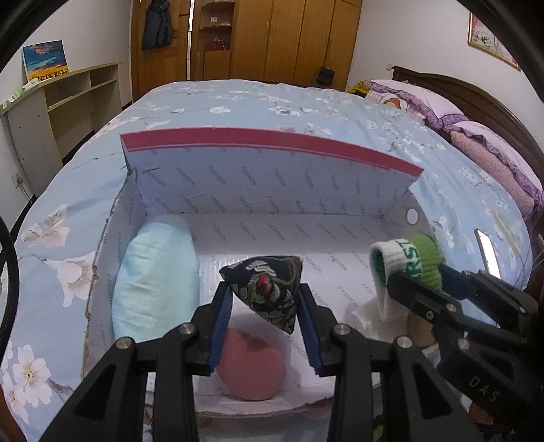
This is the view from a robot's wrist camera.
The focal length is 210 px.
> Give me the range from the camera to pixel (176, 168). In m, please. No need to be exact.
about 0.16 m
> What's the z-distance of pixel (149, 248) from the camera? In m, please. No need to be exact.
about 0.13 m
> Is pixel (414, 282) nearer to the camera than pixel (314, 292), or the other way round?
pixel (414, 282)
